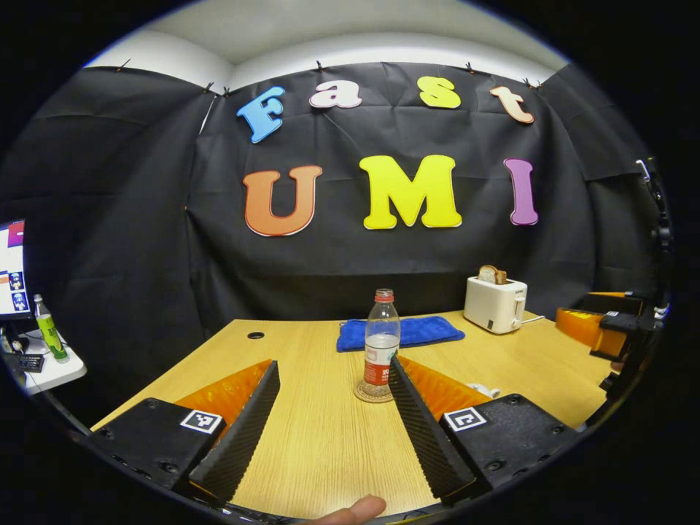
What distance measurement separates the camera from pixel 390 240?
0.737m

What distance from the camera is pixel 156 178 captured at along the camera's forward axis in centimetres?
59.0

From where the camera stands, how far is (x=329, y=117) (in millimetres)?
736

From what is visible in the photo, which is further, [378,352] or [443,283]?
[443,283]

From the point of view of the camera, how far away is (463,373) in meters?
0.385

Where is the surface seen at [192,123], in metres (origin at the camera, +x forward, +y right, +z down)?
(0.698, -0.708, -0.737)

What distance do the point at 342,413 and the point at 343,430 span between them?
0.137ft

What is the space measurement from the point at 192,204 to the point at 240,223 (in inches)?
9.93

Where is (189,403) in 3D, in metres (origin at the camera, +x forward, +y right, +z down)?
(0.072, -0.076, 0.077)

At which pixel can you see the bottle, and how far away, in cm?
(380, 343), 34.3 cm

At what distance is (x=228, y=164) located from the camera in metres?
0.764

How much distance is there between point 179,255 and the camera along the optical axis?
27.72 inches

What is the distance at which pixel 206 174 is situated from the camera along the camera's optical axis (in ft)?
2.475

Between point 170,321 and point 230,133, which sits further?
point 230,133

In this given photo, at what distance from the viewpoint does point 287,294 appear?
0.773 metres

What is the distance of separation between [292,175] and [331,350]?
2.152 feet

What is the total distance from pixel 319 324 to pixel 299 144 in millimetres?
741

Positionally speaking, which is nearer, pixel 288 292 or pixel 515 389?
pixel 515 389
